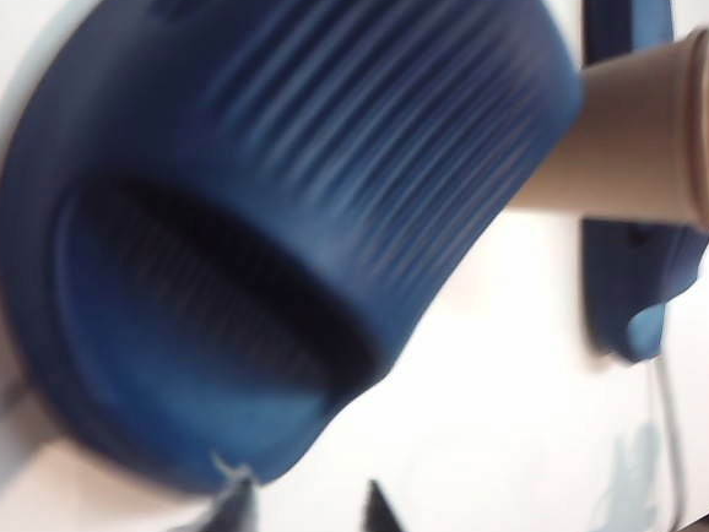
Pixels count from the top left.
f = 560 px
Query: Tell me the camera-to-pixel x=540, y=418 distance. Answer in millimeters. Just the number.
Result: 320
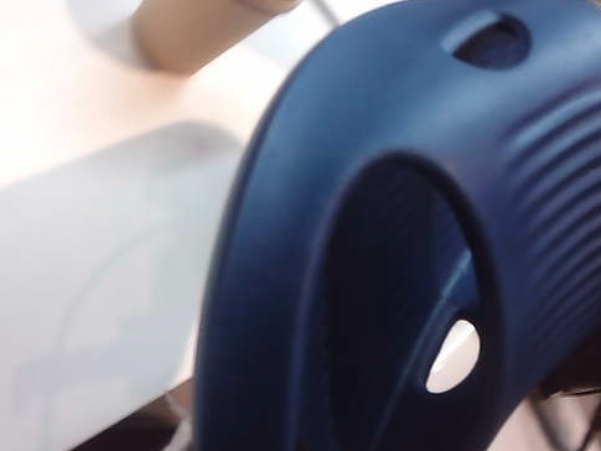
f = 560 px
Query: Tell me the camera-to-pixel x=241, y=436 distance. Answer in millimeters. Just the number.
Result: 87
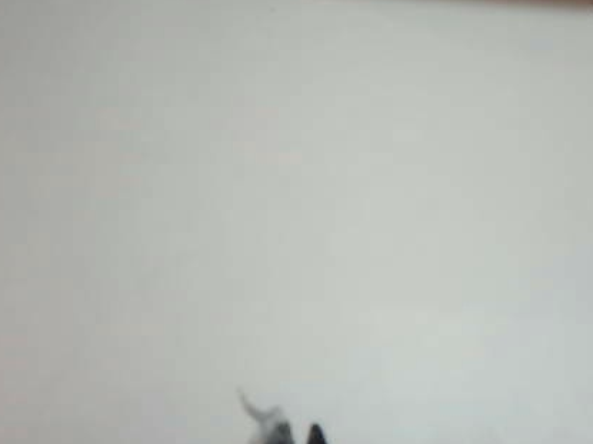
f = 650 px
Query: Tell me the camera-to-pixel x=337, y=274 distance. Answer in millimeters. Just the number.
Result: 293
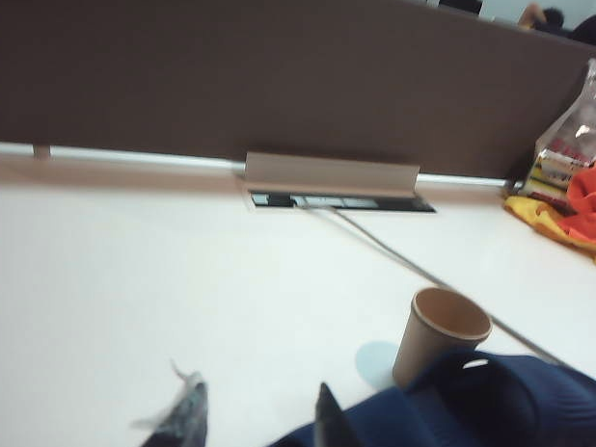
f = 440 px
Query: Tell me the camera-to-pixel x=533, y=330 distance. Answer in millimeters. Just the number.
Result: 595
